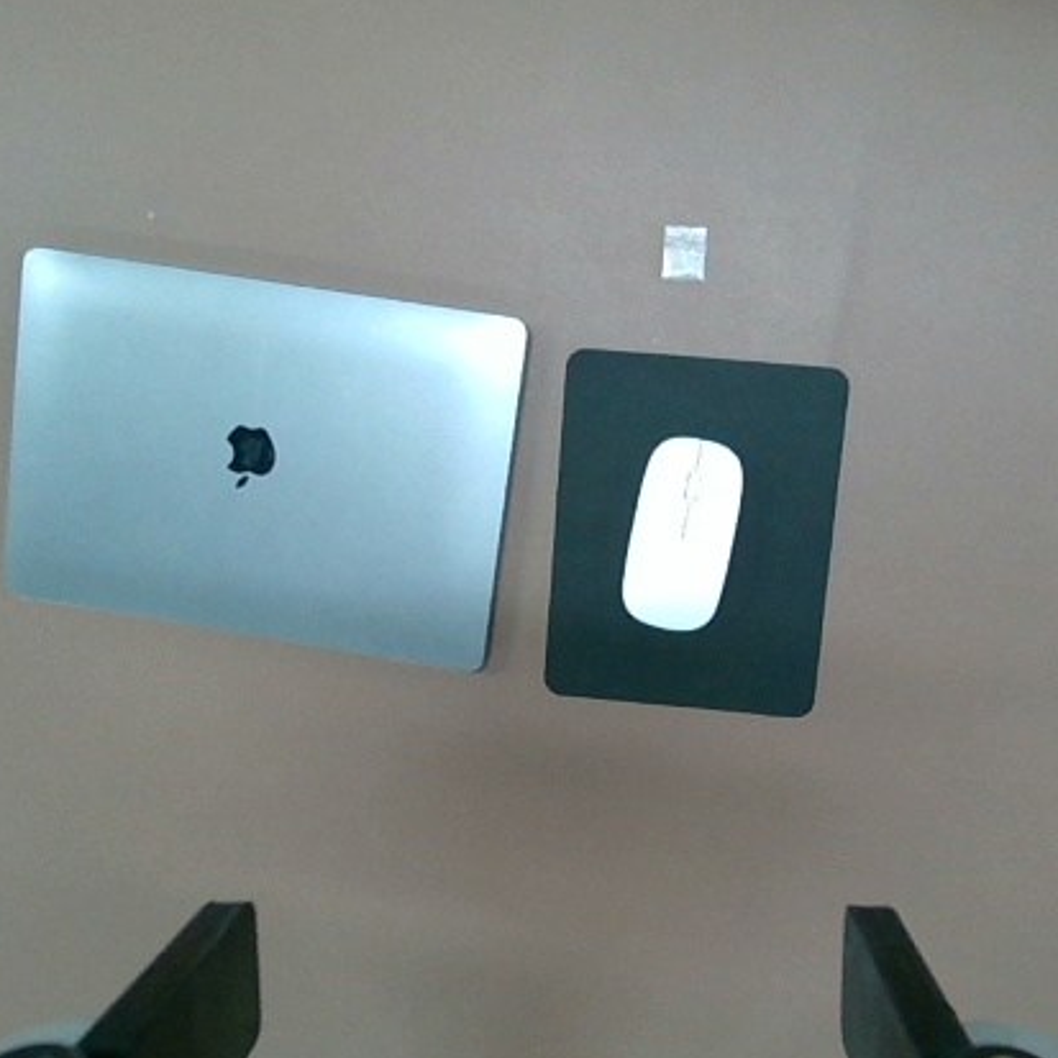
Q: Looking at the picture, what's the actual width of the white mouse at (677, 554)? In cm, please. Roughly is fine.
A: 6 cm
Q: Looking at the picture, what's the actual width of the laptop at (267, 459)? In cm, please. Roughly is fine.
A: 21 cm
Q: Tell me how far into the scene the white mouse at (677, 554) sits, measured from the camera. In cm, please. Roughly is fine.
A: 59 cm
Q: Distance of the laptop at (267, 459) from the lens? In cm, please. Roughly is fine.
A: 58 cm
